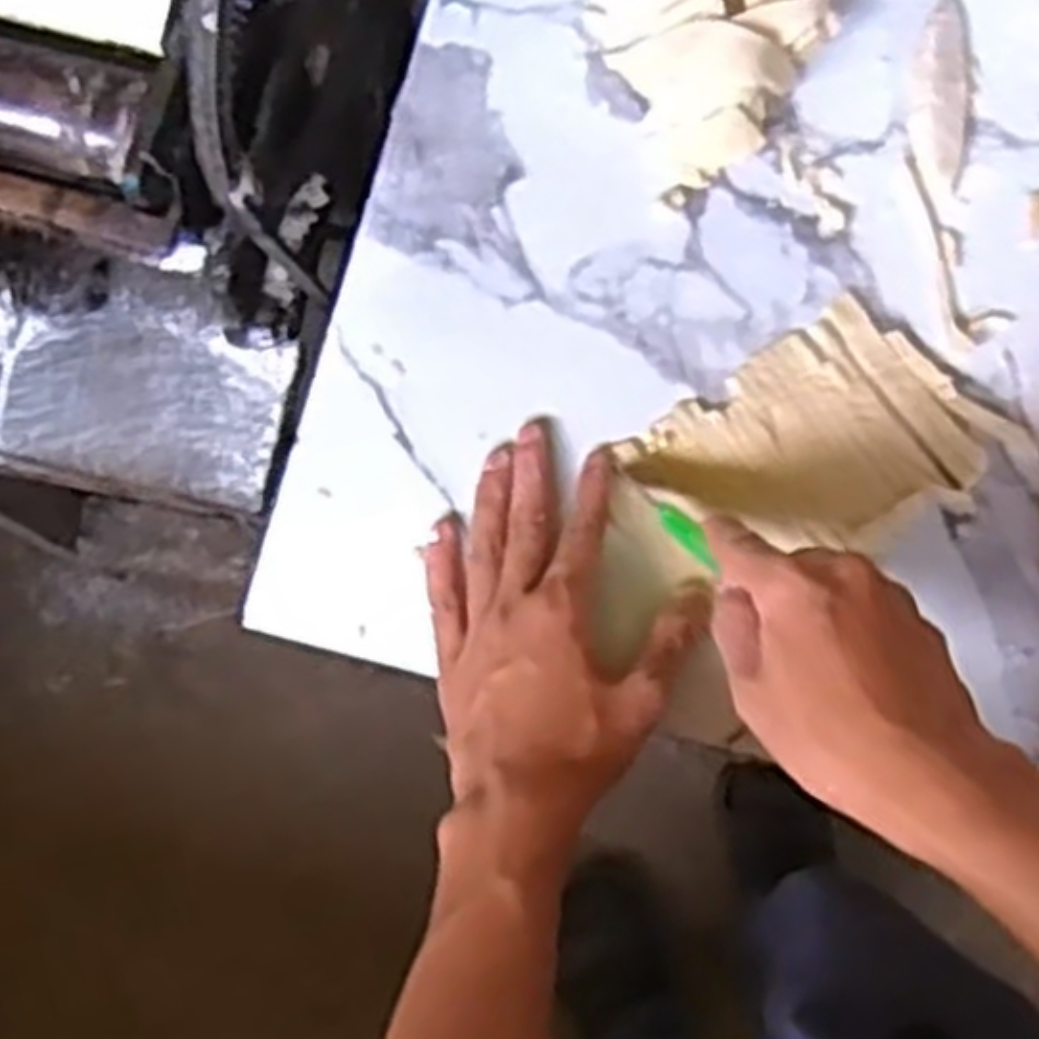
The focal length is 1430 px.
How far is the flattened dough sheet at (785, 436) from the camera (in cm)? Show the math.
Edges: (653, 503), (911, 339)
Physical span: about 13.7 cm
Span in pixels = sqrt((911 - 653)^2 + (503 - 339)^2) = 306 px
Distance = focal length * physical span / span in pixels = 1430 * 13.7 / 306 = 64.0 cm
